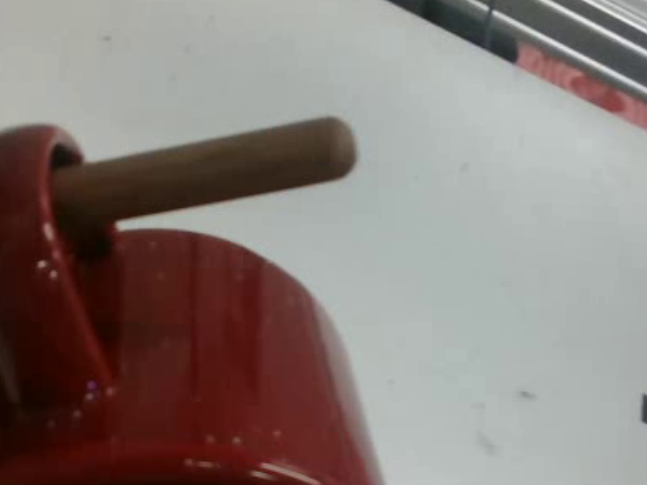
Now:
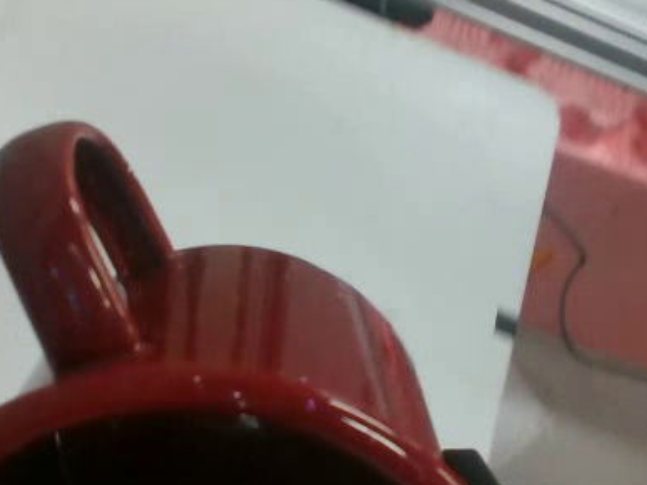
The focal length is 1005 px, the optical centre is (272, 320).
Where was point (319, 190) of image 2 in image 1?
[445, 242]
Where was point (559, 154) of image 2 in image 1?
hidden
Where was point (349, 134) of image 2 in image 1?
[476, 181]
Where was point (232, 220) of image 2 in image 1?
[353, 270]
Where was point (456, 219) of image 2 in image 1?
[591, 284]
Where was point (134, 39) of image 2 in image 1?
[247, 58]
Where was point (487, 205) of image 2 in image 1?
[624, 271]
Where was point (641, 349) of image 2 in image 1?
out of view
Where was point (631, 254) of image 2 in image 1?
out of view
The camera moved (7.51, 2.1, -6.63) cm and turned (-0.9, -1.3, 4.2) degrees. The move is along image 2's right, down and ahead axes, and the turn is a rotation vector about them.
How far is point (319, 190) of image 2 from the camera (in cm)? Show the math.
Same point in image 1: (445, 242)
Lens distortion: small
Without the rotation = (445, 242) rotated by (0.9, 1.3, -4.2) degrees = (462, 212)
Disparity in x = 462 - 319 = 143 px
Pixels from centre = 462 - 272 = 190 px
Depth = (focal length × move right - pixels from centre × move ahead) / disparity = (1005 × 7.51 - 190 × (-6.63)) / 143 = (7547.55 - (-1259.7)) / 143 = 8807.25 / 143 = 61.6 cm
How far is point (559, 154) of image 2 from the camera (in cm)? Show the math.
Same point in image 1: hidden, so can't triangulate
Depth ≈ 106.4 cm
